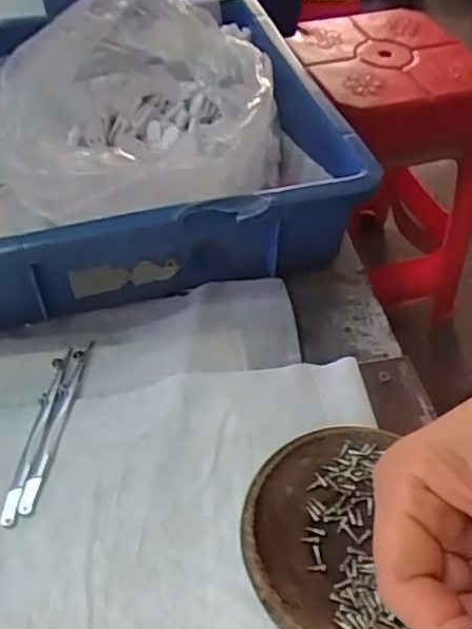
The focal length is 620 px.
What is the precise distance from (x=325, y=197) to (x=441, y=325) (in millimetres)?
945

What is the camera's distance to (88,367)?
0.37m

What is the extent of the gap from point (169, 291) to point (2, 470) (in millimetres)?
148

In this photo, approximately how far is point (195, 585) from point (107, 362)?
14.2 cm

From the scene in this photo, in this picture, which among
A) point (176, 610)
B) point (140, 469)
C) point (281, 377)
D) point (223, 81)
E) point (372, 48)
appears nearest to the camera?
point (176, 610)

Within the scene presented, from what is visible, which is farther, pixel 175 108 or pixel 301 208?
pixel 175 108

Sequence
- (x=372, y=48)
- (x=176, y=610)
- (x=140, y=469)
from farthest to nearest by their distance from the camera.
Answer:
(x=372, y=48), (x=140, y=469), (x=176, y=610)

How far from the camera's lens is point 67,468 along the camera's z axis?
0.32 m

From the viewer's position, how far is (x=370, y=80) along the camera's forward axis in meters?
0.93

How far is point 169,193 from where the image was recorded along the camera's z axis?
1.236 ft

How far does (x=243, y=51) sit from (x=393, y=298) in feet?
2.46

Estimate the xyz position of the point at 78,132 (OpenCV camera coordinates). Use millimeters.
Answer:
(-124, -144, 491)

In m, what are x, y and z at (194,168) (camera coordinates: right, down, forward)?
(-0.024, -0.087, 0.371)

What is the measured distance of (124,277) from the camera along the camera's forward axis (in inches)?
15.20

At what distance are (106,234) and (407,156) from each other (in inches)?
26.88

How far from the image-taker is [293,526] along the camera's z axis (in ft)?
0.99

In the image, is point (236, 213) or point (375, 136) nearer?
point (236, 213)

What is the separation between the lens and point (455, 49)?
1015mm

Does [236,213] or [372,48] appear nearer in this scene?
[236,213]

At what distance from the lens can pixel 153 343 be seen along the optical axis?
37.9 centimetres

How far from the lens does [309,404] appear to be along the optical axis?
347 mm

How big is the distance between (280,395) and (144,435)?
0.08m

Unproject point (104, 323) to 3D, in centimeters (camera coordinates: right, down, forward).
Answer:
(-8.4, 0.6, 39.3)
